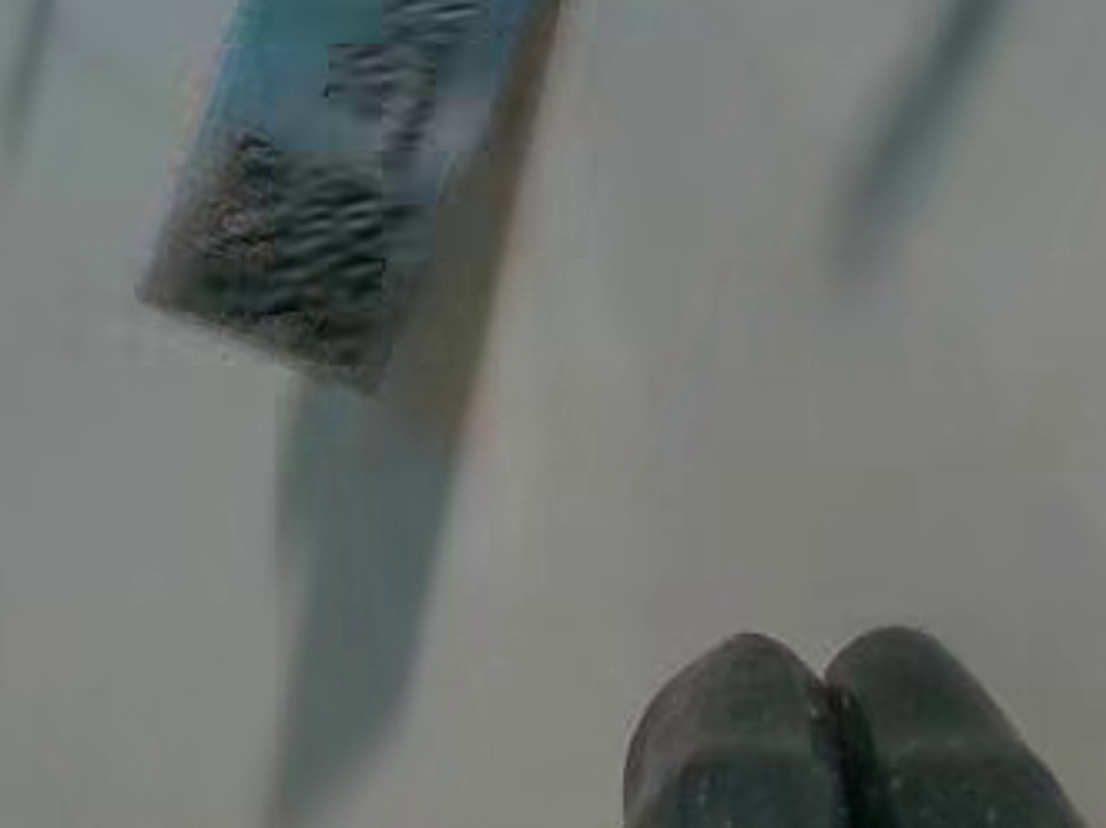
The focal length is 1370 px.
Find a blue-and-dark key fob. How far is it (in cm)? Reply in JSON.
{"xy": [360, 85], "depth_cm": 11.1}
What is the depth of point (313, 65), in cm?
11.0
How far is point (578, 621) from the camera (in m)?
0.12
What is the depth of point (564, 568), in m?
0.12
